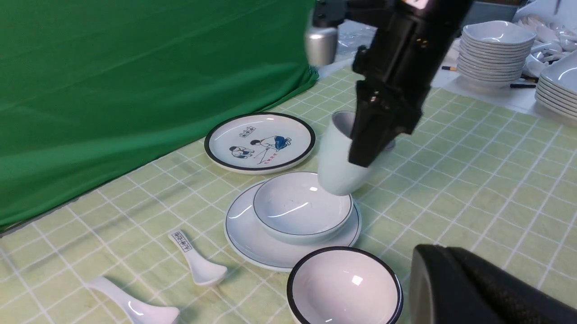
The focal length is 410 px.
### For this image, determine the depth of the small pale cup seen at x=338, y=166.
approximately 16.8in

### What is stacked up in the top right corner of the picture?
It's a stack of white dishes.

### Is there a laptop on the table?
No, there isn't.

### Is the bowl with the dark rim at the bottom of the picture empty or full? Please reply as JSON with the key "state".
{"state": "empty"}

